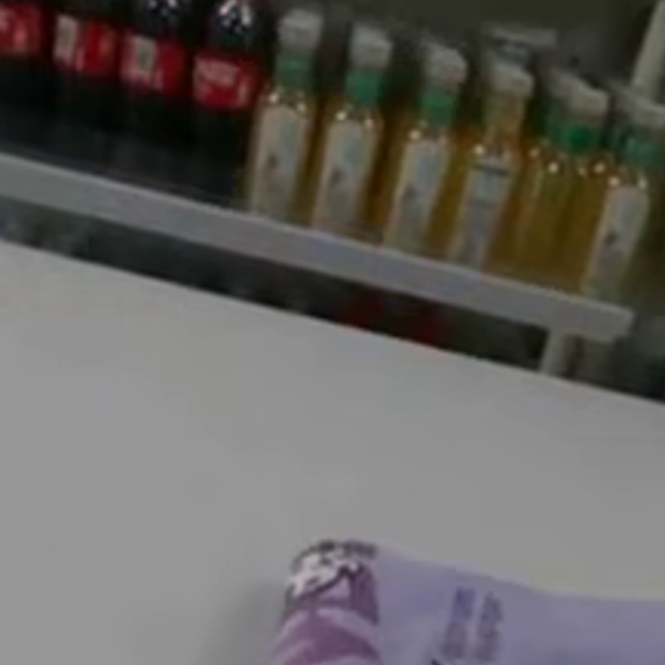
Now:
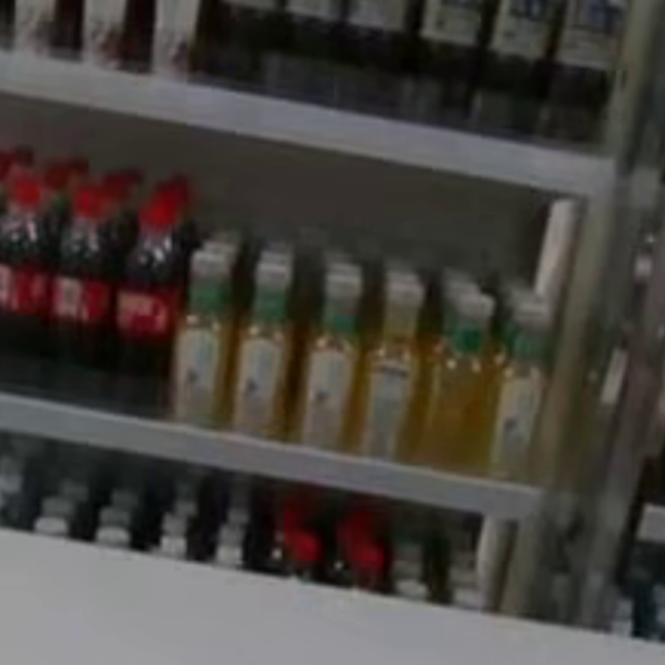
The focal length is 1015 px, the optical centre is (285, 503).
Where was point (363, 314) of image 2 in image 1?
[464, 102]
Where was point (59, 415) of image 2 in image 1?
[123, 195]
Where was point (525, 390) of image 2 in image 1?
[631, 201]
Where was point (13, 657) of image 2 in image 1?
[186, 398]
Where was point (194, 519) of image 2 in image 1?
hidden
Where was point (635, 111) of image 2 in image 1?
out of view
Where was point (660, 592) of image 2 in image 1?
out of view
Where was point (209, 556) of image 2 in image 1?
hidden
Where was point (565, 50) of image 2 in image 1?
out of view
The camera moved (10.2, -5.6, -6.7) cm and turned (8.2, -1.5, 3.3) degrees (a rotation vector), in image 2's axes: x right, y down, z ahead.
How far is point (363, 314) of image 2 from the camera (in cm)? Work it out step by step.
Same point in image 1: (464, 102)
Lens distortion: small
With the camera's turn undone = (464, 102) rotated by (-8.2, 1.5, -3.3) degrees = (464, 251)
Disparity in x = 464 - 363 = 101 px
Pixels from centre = 464 - 285 = 179 px
Depth = (focal length × move right - pixels from centre × move ahead) / disparity = (1015 × 10.2 - 179 × (-6.7)) / 101 = (10353 - (-1199.3)) / 101 = 11552.3 / 101 = 114.4 cm
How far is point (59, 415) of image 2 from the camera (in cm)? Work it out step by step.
Same point in image 1: (123, 195)
Lens distortion: small
With the camera's turn undone = (123, 195) rotated by (-8.2, 1.5, -3.3) degrees = (142, 357)
Disparity in x = 142 - 59 = 83 px
Pixels from centre = 142 - 285 = -143 px
Depth = (focal length × move right - pixels from centre × move ahead) / disparity = (1015 × 10.2 - (-143) × (-6.7)) / 83 = (10353 - 958.1) / 83 = 9394.9 / 83 = 113.2 cm
